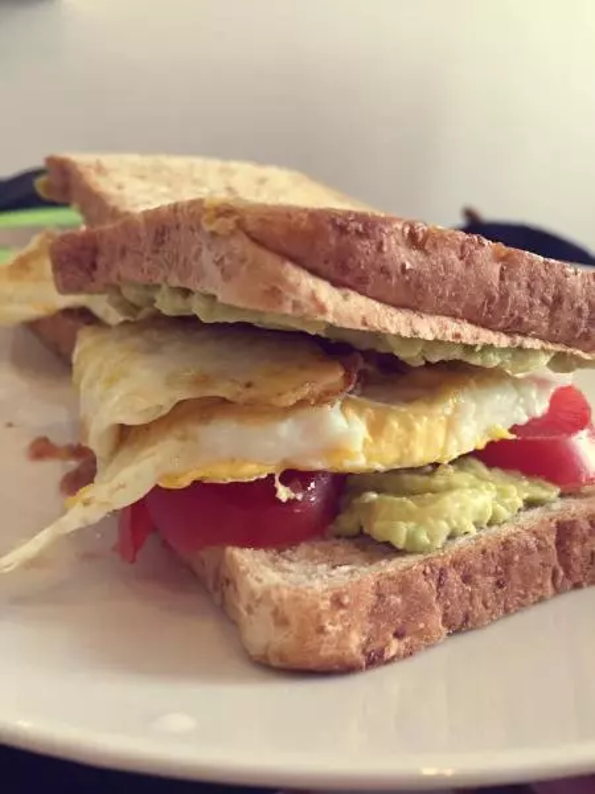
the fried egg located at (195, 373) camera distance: 26.5 centimeters
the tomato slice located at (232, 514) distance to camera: 26.3 centimeters
